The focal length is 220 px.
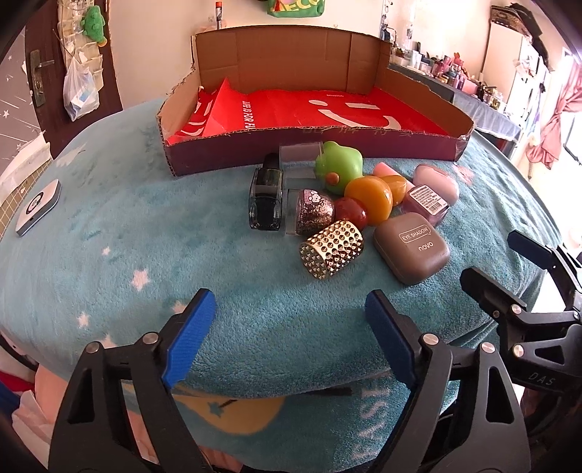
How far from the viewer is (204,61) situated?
0.285 m

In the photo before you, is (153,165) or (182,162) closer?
(182,162)

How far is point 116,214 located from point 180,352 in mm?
154

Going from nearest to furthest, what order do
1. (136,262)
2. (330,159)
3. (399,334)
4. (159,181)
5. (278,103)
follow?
1. (399,334)
2. (136,262)
3. (330,159)
4. (159,181)
5. (278,103)

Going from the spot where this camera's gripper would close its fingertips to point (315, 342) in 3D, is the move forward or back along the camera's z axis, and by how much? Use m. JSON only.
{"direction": "back", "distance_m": 0.027}

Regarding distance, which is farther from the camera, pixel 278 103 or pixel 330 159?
pixel 278 103

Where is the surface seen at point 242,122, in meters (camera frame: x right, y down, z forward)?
(-0.058, -0.136, 0.252)

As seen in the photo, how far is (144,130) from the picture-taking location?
0.272m

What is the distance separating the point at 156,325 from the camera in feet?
0.337

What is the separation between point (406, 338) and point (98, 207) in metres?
0.257

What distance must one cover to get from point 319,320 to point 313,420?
89 millimetres

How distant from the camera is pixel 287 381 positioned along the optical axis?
0.094 m

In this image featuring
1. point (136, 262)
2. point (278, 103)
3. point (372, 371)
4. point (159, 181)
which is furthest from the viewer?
point (278, 103)

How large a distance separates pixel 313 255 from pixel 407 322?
59mm

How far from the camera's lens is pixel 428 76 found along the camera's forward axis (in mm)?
972

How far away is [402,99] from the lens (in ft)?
1.020

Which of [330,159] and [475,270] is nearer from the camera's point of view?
[475,270]

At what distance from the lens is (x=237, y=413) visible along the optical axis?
122 millimetres

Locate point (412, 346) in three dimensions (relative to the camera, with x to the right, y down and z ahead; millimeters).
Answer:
(44, 41, 64)

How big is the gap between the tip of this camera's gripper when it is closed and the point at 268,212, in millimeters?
49

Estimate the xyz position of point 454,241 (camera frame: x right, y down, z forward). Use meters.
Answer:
(0.138, 0.008, 0.151)

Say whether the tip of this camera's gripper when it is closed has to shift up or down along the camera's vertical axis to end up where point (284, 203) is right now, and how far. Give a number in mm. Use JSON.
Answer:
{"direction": "up", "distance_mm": 53}

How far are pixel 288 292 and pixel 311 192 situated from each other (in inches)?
2.43

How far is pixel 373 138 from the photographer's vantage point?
18.8 cm

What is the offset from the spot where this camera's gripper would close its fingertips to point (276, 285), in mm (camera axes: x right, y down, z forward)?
(-7, -5, -6)

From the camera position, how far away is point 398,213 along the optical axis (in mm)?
167

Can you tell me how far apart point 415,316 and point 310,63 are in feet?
1.380
